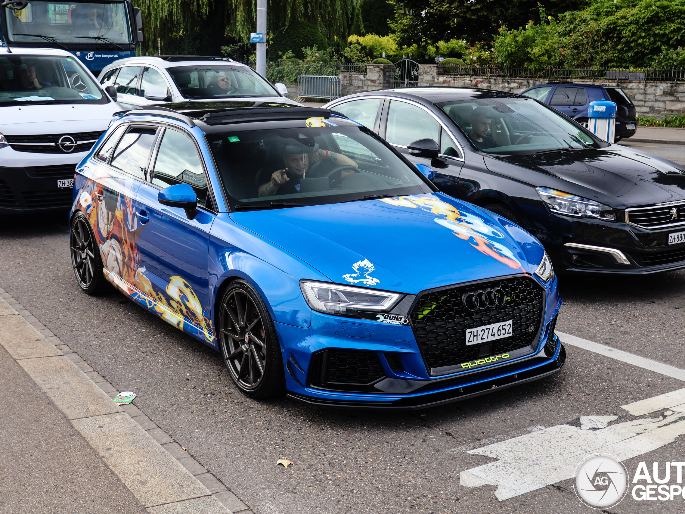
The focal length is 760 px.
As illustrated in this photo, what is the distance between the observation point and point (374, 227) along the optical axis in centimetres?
448

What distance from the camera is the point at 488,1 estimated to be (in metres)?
34.6

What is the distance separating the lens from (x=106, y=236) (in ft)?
19.9

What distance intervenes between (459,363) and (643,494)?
1077 millimetres

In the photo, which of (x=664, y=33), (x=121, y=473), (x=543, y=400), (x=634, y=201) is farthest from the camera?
(x=664, y=33)

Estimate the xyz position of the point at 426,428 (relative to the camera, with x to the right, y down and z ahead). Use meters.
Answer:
(0.45, 0.92, 4.12)

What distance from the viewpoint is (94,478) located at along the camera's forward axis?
3559 mm

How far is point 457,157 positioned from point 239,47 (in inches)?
1198

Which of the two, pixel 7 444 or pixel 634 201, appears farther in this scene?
pixel 634 201

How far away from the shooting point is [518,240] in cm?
462

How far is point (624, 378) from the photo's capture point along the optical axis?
15.6 feet

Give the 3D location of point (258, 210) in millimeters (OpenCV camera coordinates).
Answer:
(-522, -288, 4714)

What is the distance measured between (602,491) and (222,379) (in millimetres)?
2365

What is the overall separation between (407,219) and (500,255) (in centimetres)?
63

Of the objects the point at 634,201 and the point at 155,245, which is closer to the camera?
the point at 155,245

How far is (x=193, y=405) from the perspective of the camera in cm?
443

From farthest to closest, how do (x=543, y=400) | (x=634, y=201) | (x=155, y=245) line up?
(x=634, y=201)
(x=155, y=245)
(x=543, y=400)

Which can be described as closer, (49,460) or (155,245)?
(49,460)

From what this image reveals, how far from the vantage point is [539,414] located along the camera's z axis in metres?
4.24

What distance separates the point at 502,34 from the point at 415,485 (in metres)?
29.7

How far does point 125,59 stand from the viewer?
1395cm

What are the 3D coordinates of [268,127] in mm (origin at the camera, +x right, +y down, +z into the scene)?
(-515, -904, 5319)

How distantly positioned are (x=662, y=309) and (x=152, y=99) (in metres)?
8.85
